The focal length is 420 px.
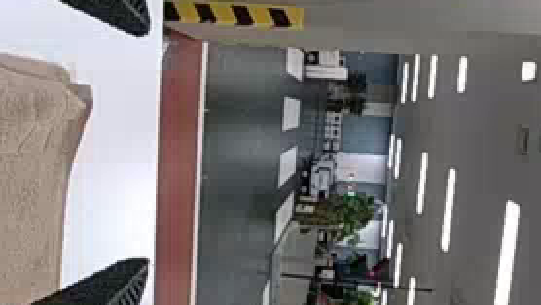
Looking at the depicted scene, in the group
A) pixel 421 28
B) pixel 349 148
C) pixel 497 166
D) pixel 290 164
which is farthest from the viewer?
pixel 349 148

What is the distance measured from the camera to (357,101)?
40.802 feet

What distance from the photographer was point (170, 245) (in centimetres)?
284.1

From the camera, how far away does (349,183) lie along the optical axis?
12.65 meters

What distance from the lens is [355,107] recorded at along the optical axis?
1249.2 centimetres

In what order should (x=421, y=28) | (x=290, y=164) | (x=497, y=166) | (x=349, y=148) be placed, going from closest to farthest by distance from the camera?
(x=421, y=28) → (x=497, y=166) → (x=290, y=164) → (x=349, y=148)

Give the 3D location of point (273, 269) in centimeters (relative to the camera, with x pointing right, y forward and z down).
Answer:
(6.6, 675.1, 185.1)

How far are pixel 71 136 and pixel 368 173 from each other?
1255.1 cm

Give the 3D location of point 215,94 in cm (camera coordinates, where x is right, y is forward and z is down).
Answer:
(-43.0, 343.2, -46.7)

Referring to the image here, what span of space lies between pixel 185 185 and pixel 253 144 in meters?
2.03

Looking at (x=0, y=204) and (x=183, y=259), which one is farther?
(x=183, y=259)

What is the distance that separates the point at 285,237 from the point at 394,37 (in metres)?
5.71

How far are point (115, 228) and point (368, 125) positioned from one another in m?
12.35

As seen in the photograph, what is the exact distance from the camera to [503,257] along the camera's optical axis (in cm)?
386.0

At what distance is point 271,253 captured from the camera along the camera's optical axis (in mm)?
6602

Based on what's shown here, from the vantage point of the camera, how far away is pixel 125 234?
0.57 metres

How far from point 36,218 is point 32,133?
79mm

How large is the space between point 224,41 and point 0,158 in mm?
2589

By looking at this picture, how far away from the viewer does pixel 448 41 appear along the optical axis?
214.6cm

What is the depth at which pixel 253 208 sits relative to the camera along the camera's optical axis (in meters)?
5.23

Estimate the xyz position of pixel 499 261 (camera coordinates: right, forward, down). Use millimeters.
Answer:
(2333, 4064, 1117)

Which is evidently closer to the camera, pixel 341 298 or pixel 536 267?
pixel 536 267
